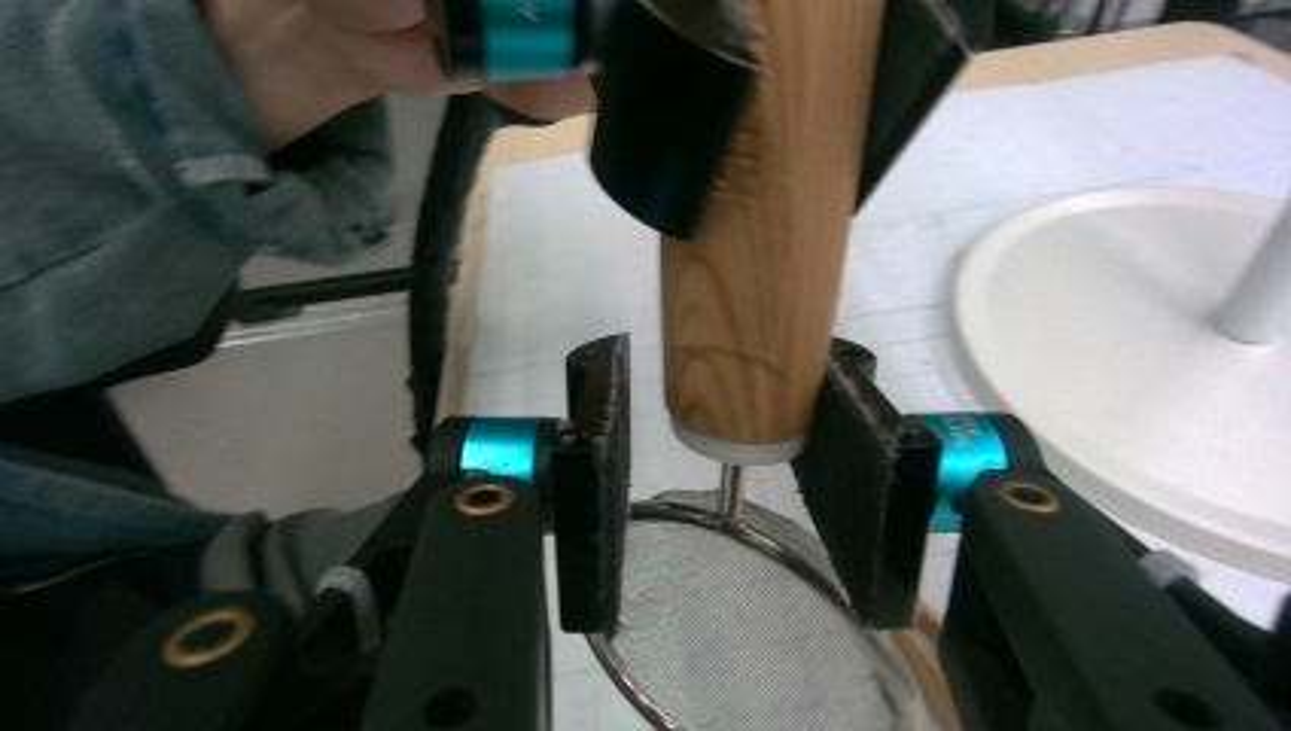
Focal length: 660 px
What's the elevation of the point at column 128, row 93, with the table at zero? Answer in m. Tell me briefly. Measured up from the table, the point at column 128, row 93 is at 0.147 meters.
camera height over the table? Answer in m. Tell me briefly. The camera is 0.202 meters above the table.
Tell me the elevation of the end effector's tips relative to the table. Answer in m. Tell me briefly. To bring its tips level with the table, the hand must descend 0.118 meters.
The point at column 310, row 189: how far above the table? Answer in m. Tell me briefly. Relative to the table, the height of the point at column 310, row 189 is 0.107 meters.
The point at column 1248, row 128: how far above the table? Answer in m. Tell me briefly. Measured up from the table, the point at column 1248, row 128 is at 0.000 meters.
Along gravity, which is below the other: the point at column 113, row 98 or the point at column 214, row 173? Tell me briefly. The one that's lower is the point at column 214, row 173.
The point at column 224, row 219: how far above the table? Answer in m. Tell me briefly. Measured up from the table, the point at column 224, row 219 is at 0.108 meters.
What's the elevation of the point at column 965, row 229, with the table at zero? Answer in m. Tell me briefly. Relative to the table, the height of the point at column 965, row 229 is 0.000 meters.
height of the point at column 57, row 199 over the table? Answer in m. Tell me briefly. The point at column 57, row 199 is 0.122 meters above the table.
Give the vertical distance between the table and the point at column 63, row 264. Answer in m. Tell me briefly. The point at column 63, row 264 is 0.103 meters above the table.
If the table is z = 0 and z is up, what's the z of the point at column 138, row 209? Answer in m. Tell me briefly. Measured up from the table, the point at column 138, row 209 is at 0.114 meters.
